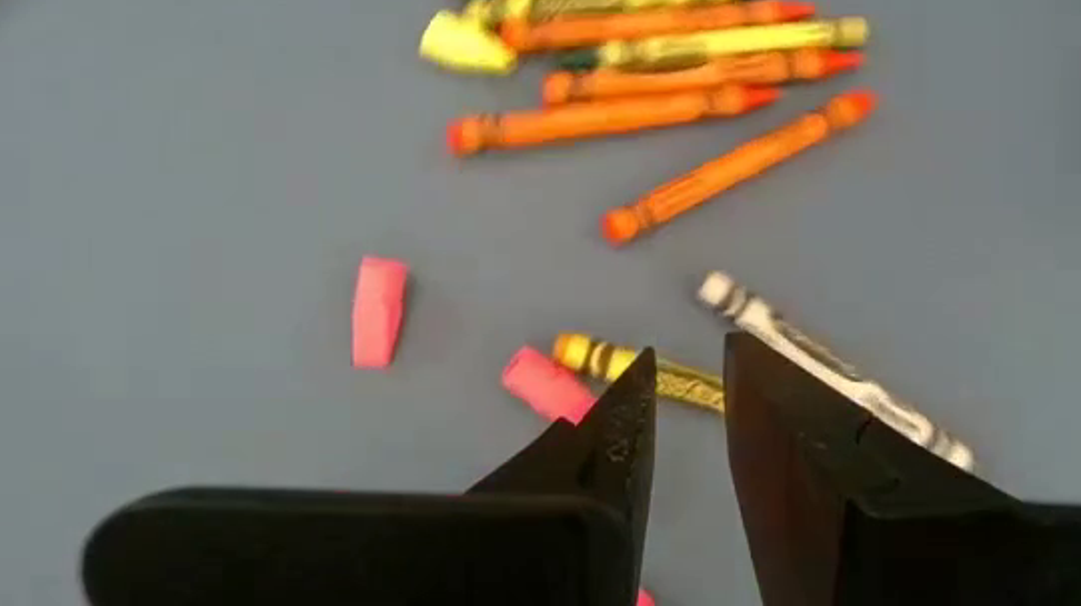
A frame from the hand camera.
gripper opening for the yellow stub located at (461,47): 14 mm.
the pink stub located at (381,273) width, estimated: 12 mm.
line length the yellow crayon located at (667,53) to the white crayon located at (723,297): 71 mm.
